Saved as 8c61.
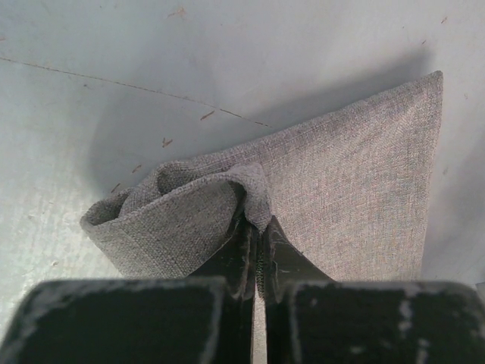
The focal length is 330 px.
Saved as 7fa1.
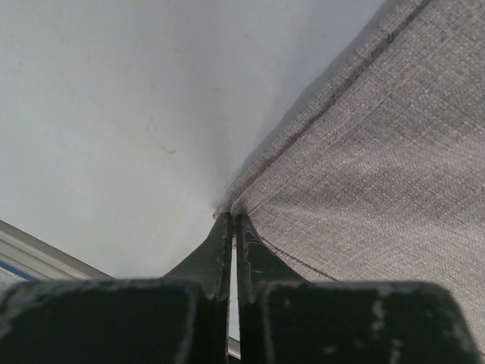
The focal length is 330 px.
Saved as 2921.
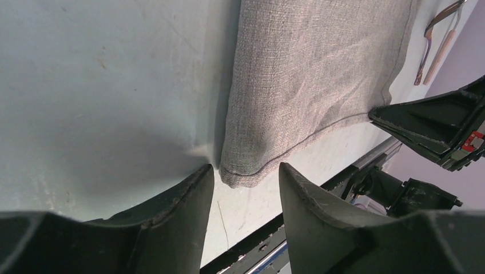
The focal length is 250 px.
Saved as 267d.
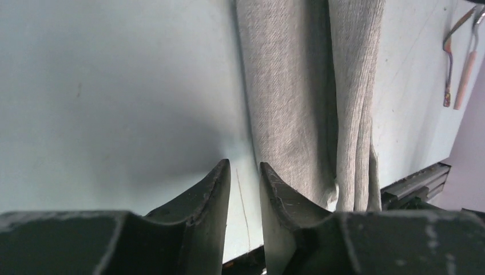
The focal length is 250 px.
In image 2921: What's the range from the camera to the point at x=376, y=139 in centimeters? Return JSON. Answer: {"answer_cm": 46.6}
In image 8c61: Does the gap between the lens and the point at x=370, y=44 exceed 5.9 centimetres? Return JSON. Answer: {"answer": true}
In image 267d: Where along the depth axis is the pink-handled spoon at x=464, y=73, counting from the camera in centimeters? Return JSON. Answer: {"answer_cm": 47.1}
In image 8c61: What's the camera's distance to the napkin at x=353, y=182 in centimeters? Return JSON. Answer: {"answer_cm": 17.4}
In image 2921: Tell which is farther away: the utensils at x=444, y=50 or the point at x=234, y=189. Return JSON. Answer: {"answer": "utensils at x=444, y=50"}
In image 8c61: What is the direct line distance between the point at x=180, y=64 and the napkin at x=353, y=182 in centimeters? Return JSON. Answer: {"answer_cm": 10.9}
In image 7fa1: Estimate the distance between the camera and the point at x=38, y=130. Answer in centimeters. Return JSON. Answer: {"answer_cm": 15.5}
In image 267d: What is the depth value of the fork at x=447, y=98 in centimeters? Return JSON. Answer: {"answer_cm": 44.7}
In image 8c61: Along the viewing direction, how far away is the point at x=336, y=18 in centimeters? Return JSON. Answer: {"answer_cm": 13.3}
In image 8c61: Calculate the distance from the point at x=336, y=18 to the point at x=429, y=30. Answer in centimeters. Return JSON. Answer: {"answer_cm": 5.8}
